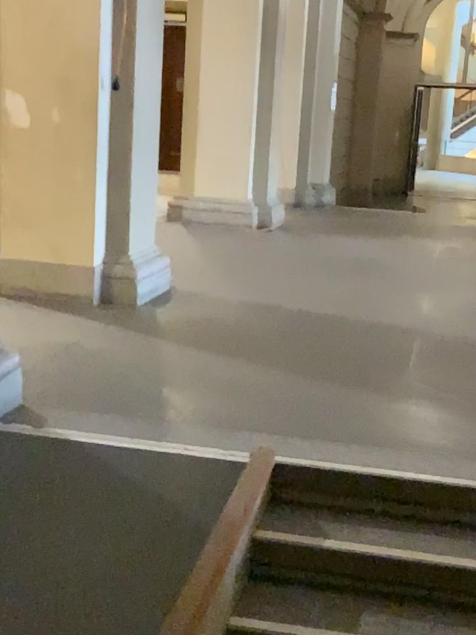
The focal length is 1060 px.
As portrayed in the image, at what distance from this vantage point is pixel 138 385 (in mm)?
4315

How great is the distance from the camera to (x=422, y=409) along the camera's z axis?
4.22 metres

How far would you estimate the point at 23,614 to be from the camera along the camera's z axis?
259 cm

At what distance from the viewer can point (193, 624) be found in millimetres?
2624

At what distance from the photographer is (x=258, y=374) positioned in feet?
14.9

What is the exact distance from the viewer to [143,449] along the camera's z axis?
3.59m

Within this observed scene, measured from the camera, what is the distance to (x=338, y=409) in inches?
163

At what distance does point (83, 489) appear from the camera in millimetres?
3277
